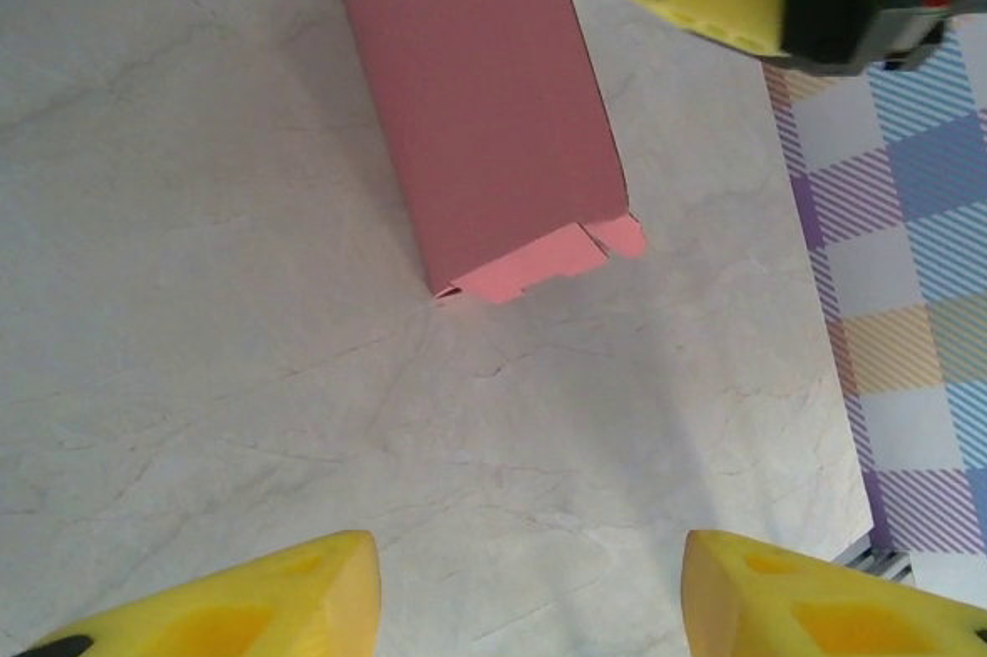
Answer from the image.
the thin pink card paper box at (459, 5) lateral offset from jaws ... 3.0 cm left.
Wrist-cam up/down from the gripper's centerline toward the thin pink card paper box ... Up.
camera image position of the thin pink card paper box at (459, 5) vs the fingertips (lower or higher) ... Higher.
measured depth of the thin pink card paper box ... 29.6 cm.
